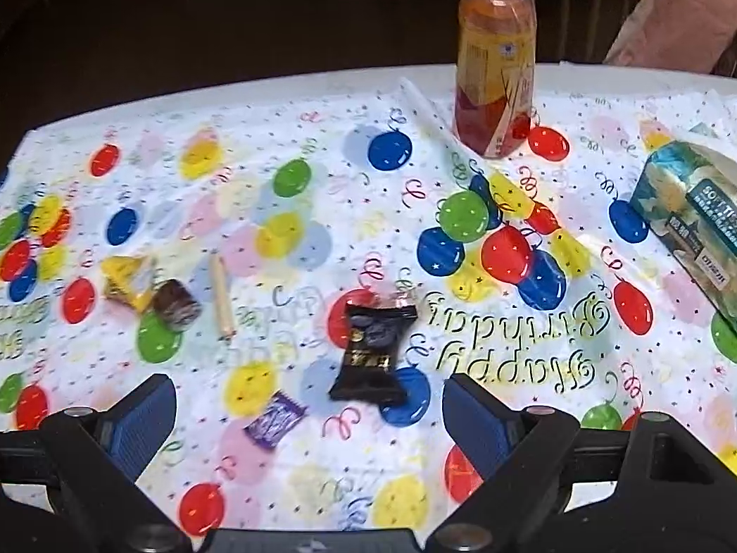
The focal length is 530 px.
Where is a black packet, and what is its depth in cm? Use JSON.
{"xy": [376, 335], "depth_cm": 36.7}
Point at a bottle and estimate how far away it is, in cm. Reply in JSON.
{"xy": [497, 1], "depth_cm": 34.5}
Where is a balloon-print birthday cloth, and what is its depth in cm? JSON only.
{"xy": [547, 291], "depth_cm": 38.3}
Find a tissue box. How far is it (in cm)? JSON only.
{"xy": [700, 215], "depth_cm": 32.0}
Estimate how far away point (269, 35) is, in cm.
186.5
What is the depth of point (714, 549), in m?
0.04
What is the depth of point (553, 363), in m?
0.35
